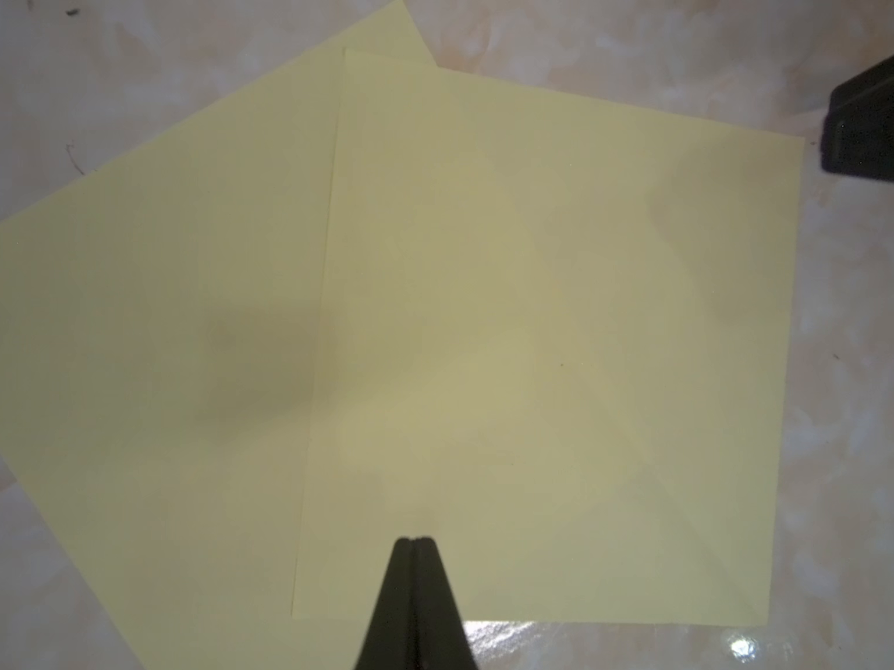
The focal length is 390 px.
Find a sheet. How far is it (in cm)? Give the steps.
Location: (579, 534)
Edge pixels: (529, 619), (578, 97)
Span in pixels = sqrt((578 - 529)^2 + (619 - 97)^2) = 524 px
Physical span: about 19.6 cm
Distance from the camera = focal length * physical span / span in pixels = 390 * 19.6 / 524 = 14.6 cm
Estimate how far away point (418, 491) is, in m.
0.149
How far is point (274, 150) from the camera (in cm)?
14.2
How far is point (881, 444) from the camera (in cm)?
17.5
